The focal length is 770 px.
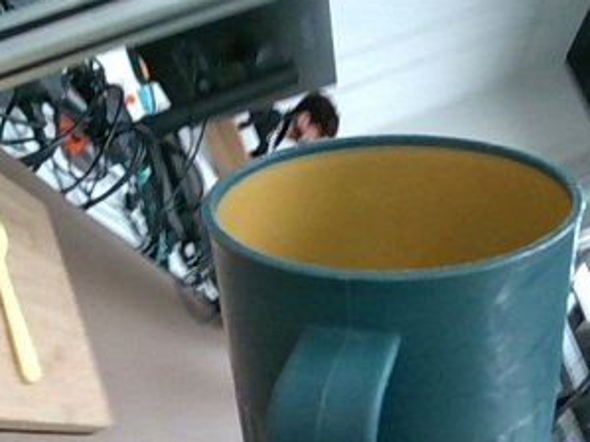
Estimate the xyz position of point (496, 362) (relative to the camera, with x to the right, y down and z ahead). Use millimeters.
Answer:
(35, 25, 130)

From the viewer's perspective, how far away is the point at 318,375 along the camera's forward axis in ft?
0.395

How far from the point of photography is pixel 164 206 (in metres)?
1.346

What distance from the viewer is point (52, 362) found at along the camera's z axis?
0.662 meters

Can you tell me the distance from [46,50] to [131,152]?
1.761 ft

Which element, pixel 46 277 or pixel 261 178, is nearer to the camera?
pixel 261 178

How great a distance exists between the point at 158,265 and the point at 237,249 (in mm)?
1193

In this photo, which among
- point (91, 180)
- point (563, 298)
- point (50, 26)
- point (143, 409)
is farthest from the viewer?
point (91, 180)

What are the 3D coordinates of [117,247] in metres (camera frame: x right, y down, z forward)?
(-0.241, 0.039, 1.088)

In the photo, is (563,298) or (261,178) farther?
(261,178)

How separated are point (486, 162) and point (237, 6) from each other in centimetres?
50.7

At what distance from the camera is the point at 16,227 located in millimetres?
707

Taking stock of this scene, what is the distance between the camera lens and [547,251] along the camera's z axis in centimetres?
12.9

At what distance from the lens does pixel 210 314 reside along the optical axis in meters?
1.579

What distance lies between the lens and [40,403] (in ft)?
1.995

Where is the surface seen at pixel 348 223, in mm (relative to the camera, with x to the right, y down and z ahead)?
(13, 1, 186)

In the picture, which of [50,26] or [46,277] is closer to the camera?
[50,26]

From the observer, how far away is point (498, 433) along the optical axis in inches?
5.31

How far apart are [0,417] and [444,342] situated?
18.96 inches

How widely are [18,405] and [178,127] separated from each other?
2.570ft

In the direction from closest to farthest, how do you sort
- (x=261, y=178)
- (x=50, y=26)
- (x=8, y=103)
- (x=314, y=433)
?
(x=314, y=433) < (x=261, y=178) < (x=50, y=26) < (x=8, y=103)

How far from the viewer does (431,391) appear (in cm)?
13.0

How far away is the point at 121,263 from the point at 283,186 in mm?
921
